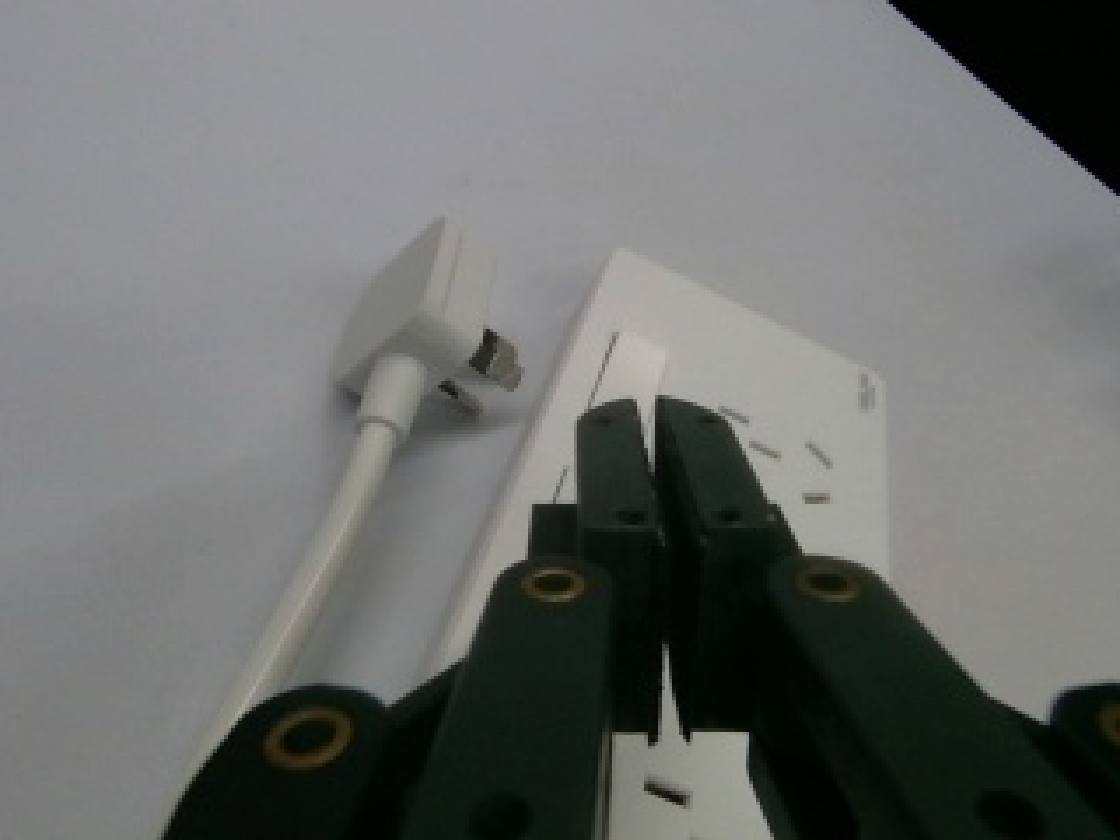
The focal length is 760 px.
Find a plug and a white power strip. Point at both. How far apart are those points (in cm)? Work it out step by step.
Plug: at (421, 337), depth ~ 15.3 cm
White power strip: at (666, 341), depth ~ 18.7 cm
Offset across the image ~ 5.4 cm
Depth offset = 18.7 - 15.3 = 3.4 cm
Straight-line distance = sqrt(offset across the image**2 + depth offset**2) = sqrt(5.4**2 + 3.4**2) = 6.4 cm
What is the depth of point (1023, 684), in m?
0.19
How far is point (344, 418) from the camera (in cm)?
17.0
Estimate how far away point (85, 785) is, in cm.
11.5
